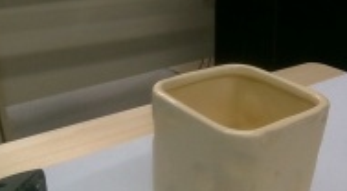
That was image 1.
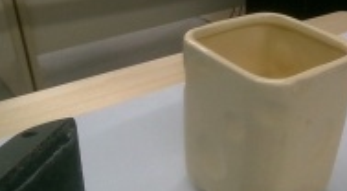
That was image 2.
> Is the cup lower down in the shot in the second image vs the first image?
No
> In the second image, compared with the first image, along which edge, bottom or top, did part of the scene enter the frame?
Bottom
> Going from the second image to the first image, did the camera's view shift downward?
No
